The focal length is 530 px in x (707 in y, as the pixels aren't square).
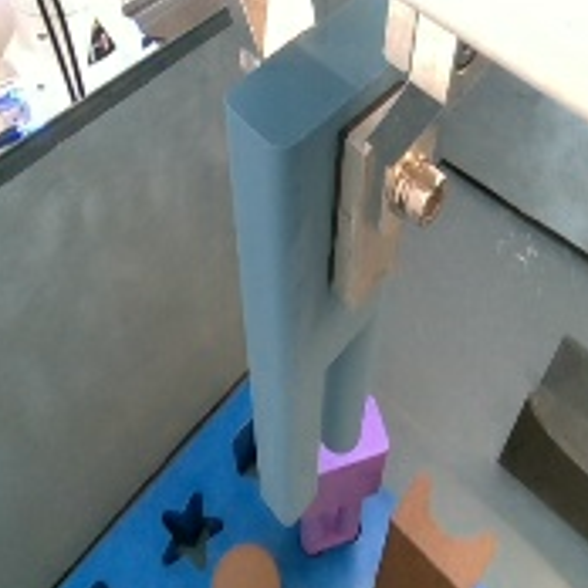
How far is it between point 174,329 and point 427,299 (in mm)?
258

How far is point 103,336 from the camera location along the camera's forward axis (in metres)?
0.425

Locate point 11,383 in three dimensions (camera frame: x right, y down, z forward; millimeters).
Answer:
(-209, 50, 386)

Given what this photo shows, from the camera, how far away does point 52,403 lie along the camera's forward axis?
40.1cm

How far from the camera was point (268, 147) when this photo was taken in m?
0.114

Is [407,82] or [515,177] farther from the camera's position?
[515,177]

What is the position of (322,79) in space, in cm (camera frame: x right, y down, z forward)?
(0.7, -3.7, 12.4)

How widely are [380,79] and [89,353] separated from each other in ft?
1.158

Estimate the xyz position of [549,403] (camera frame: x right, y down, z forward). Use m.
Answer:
(0.231, 0.075, 0.475)

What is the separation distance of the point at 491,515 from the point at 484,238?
0.251 metres

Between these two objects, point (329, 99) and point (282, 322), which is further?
point (282, 322)

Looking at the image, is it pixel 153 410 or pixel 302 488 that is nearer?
pixel 302 488

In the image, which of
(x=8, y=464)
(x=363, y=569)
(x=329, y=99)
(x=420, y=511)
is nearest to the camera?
(x=329, y=99)

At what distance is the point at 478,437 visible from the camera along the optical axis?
0.465 m

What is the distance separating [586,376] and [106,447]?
416 mm

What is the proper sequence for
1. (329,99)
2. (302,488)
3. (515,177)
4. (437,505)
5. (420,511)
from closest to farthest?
(329,99) → (302,488) → (420,511) → (437,505) → (515,177)

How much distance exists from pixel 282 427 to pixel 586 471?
0.305m

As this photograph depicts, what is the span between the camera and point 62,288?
0.410 m

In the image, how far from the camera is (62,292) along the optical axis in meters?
0.409

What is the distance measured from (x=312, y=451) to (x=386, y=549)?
109mm

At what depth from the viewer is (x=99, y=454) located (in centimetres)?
41.9

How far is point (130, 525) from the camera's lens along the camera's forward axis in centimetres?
37.4

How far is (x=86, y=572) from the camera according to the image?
0.356 meters
